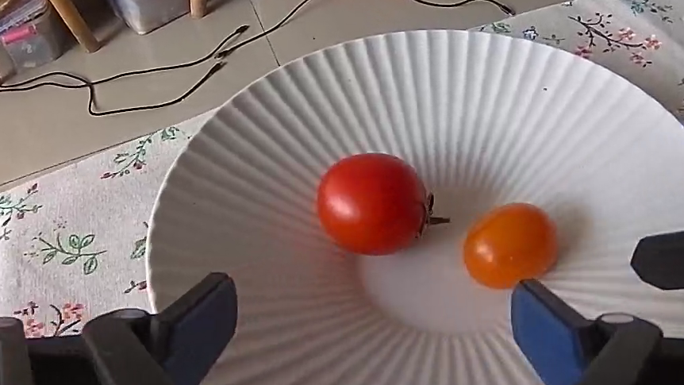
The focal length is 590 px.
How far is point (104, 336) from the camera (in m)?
0.088
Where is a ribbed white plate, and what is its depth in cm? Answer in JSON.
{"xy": [470, 84], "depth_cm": 26.7}
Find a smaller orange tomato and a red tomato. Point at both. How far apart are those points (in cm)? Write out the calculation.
Smaller orange tomato: at (508, 244), depth: about 19.7 cm
Red tomato: at (373, 204), depth: about 20.9 cm
Offset across the image: about 4.8 cm
Depth offset = 20.9 - 19.7 = 1.2 cm
Distance = sqrt(offset across the image^2 + depth offset^2) = sqrt(4.8^2 + 1.2^2) = 4.9 cm
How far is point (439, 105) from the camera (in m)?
0.265
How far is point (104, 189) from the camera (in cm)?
27.6
